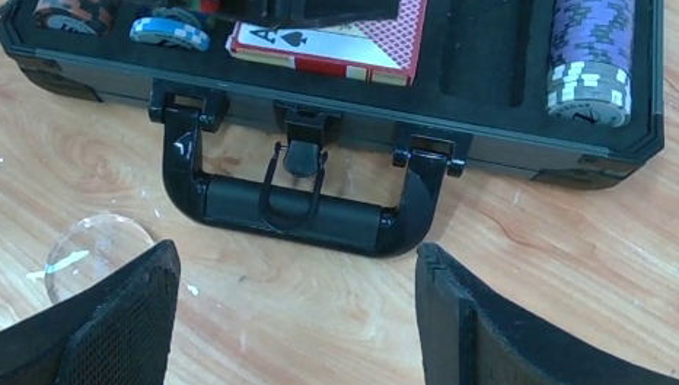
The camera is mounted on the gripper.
Comparing how far the surface at (226, 191) and the surface at (75, 324) are from the camera, the nearer is the surface at (75, 324).
In the comparison between the surface at (47, 376) and the surface at (598, 302), the closer to the camera is the surface at (47, 376).
The surface at (47, 376) and the surface at (233, 324) sit about 24 centimetres from each other.
The image puts the surface at (583, 123) at a depth of 30 centimetres.
The Euclidean distance from the surface at (226, 191) to the surface at (340, 331) measures 9 centimetres.
The range from the camera to the surface at (233, 324) is 31 centimetres.
From the viewpoint of this photo, the surface at (340, 331) is 31 centimetres away.
The straight-line distance between the surface at (598, 302) and the surface at (75, 324) is 29 centimetres.
